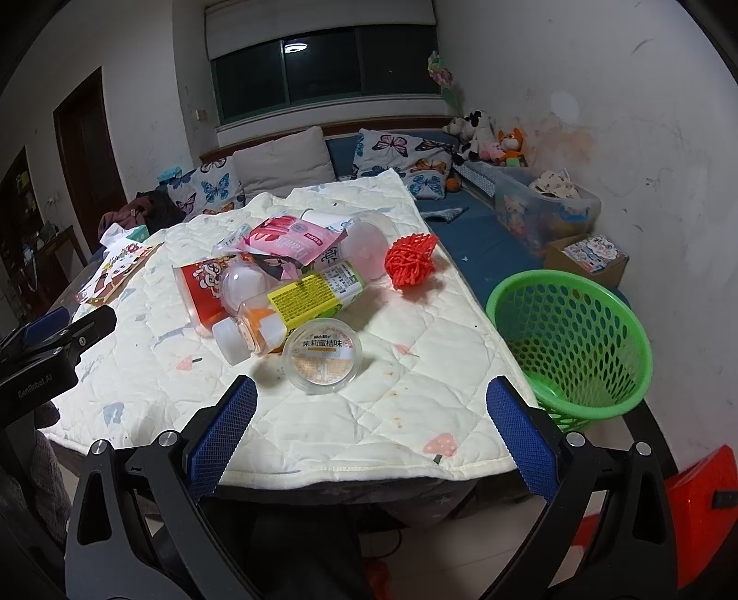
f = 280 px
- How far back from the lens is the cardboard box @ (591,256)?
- It's roughly 29.6 inches from the lens.
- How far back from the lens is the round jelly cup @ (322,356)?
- It's roughly 9.6 inches from the lens.
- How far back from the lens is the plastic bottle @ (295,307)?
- It's roughly 9.6 inches from the lens.
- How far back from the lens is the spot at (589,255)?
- It's roughly 29.8 inches from the lens.
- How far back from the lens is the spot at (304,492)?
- It's roughly 7.9 inches from the lens.
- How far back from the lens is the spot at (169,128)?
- It's roughly 55.4 inches from the lens.
